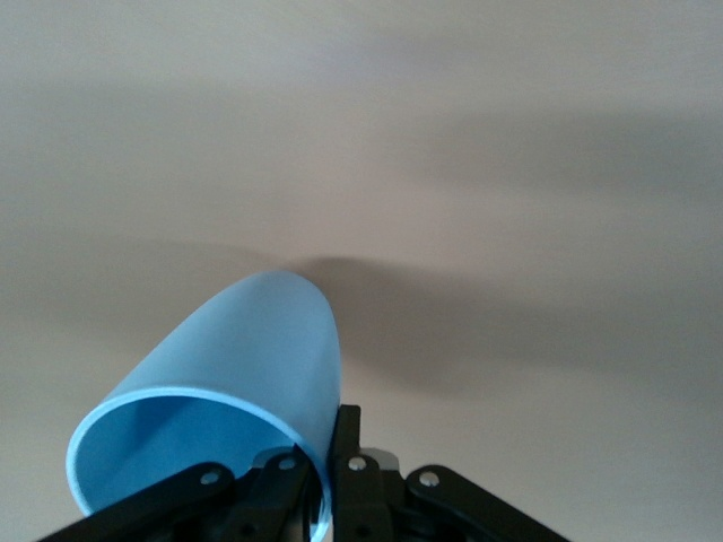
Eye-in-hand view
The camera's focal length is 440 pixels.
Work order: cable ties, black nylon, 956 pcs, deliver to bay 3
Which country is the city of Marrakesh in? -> Morocco
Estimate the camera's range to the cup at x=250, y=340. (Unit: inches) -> 5.5 in
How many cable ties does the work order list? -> 956 pcs
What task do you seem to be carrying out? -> Picking up or moving a cup
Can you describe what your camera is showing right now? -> A light blue cup, tilted with its open end towards the camera, is at the black gripper fingers in front of a plain, pale surface with soft shadows.
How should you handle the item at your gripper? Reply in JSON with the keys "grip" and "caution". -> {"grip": "pinch the wall near the rim with one finger inside and one outside", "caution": "use gentle force so the thin wall doesn't bend or slip"}
